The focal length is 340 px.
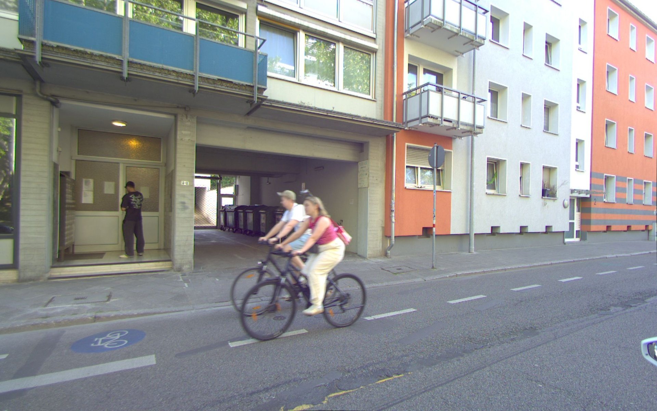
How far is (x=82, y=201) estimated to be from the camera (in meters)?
8.61

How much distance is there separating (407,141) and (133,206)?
7.82 m

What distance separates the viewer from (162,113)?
751 centimetres

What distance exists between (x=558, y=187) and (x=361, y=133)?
36.0 ft

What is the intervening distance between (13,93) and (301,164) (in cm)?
937

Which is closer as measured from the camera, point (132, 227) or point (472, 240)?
point (132, 227)

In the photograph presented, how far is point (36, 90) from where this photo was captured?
624 cm

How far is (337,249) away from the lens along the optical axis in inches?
173

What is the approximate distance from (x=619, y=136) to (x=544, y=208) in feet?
27.7

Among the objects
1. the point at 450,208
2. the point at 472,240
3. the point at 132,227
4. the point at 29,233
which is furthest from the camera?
the point at 472,240

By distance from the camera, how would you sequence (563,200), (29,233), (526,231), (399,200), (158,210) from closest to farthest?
(29,233), (158,210), (399,200), (526,231), (563,200)

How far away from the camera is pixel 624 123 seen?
61.8ft

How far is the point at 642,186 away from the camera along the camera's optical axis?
20742 millimetres

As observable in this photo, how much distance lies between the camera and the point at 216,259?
8438mm

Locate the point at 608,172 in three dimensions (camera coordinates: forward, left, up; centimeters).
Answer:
(1787, -1472, 182)

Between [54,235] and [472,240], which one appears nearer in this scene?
[54,235]

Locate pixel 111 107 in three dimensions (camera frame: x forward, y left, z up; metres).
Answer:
(6.99, 4.56, 2.01)

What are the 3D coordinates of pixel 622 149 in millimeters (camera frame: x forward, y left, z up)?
(18754, -16232, 3101)

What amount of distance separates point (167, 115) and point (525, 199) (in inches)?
531

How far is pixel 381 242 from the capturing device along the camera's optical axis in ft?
33.9

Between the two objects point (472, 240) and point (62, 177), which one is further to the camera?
point (472, 240)

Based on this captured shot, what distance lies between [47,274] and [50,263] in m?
0.23

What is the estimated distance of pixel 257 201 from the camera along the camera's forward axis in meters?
19.3
